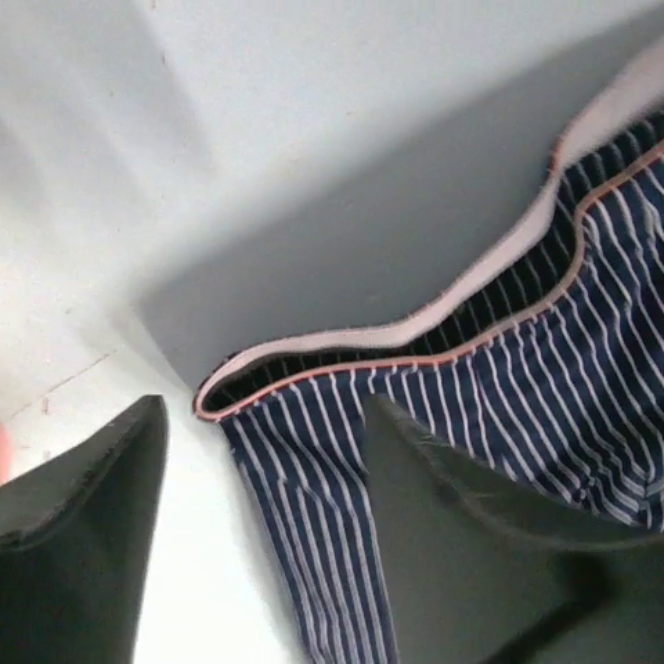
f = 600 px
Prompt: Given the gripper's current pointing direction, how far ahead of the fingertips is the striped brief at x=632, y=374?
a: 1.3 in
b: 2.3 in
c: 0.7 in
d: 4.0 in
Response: b

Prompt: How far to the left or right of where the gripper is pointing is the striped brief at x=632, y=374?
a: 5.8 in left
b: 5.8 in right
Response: b

